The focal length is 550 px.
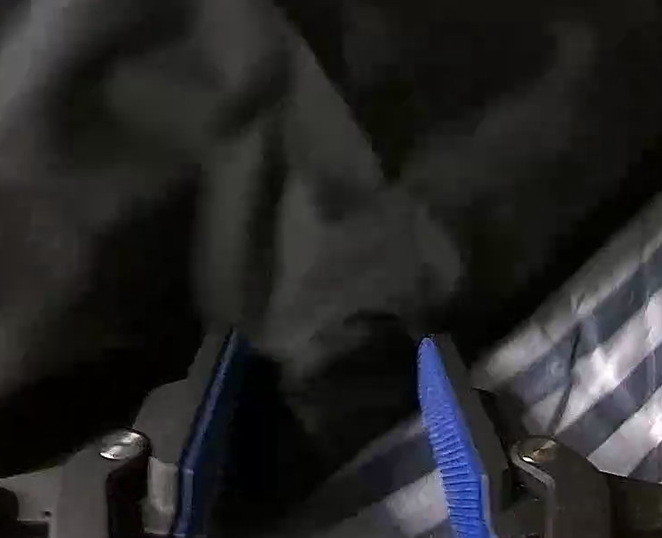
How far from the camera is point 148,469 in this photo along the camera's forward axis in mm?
79

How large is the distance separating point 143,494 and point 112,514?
0.035 ft

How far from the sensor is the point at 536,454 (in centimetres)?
8.1

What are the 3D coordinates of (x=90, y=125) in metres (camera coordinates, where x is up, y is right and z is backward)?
(0.039, -0.070, -0.140)

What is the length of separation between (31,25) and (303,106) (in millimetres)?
95

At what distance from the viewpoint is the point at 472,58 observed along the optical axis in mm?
153

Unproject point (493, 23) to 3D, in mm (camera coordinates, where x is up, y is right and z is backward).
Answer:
(78, 53, -157)

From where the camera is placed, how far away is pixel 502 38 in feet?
0.51

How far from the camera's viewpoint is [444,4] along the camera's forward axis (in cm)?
15.6

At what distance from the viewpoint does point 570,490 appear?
7.1 centimetres

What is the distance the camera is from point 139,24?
14.5 cm

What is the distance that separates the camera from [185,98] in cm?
14.4

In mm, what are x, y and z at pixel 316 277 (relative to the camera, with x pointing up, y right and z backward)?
(-2, -4, -138)

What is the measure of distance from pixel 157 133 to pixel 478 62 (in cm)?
9.9

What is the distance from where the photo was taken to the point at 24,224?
130 mm
